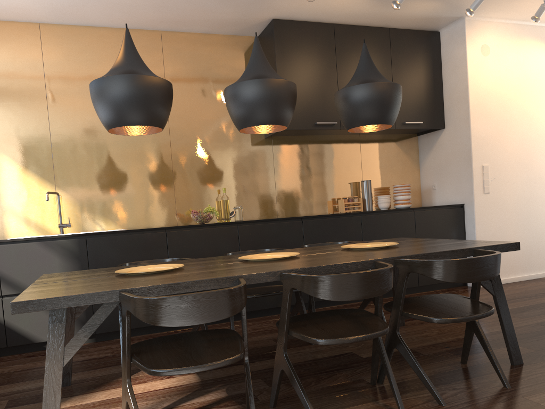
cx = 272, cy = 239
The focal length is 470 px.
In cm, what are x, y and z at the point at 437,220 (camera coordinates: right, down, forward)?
(173, -21, 492)

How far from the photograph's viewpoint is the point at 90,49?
437cm

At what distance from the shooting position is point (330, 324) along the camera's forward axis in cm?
219

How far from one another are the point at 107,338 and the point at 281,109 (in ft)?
8.06

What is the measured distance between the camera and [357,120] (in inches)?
109

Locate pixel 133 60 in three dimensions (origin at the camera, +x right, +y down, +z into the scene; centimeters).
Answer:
(-69, -89, 234)

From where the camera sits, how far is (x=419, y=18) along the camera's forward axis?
475cm

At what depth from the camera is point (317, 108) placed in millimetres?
4662

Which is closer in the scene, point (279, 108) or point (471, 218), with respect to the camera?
point (279, 108)

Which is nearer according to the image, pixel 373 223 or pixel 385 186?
pixel 373 223

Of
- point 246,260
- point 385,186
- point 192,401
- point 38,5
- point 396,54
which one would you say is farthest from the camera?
point 385,186

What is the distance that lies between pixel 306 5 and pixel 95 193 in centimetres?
260

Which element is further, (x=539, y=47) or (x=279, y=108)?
(x=539, y=47)

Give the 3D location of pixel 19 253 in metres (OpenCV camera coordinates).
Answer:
(-1.92, 0.11, 3.59)

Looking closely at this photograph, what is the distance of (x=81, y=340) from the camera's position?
1888 mm

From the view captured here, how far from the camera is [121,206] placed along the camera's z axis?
450cm

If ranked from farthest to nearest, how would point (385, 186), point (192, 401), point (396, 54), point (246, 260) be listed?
point (385, 186) > point (396, 54) > point (246, 260) > point (192, 401)

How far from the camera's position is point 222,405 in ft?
7.70

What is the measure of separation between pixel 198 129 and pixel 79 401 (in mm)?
2968

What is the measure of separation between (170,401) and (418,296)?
4.76ft

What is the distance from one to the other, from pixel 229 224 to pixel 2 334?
1.96m

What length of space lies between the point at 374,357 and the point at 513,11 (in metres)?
4.22

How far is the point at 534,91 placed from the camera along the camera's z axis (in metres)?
5.15
